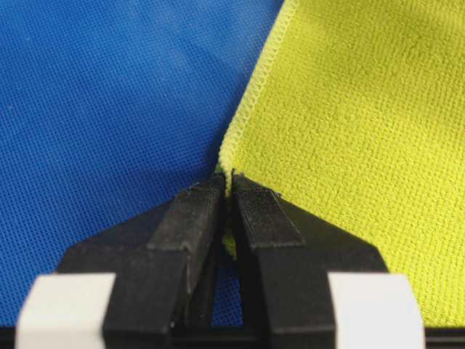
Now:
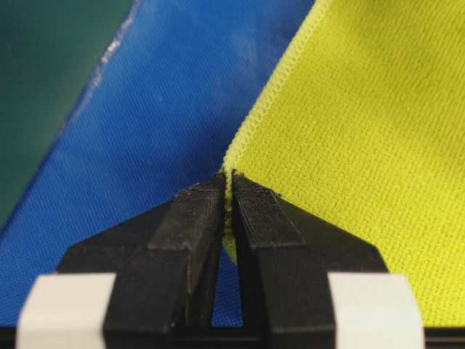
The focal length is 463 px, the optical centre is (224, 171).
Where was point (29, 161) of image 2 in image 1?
out of view
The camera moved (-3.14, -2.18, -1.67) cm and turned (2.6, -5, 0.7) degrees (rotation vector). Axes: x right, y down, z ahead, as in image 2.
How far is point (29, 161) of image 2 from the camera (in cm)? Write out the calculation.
Same point in image 1: out of view, so can't triangulate
Estimated depth ≈ 18.6 cm
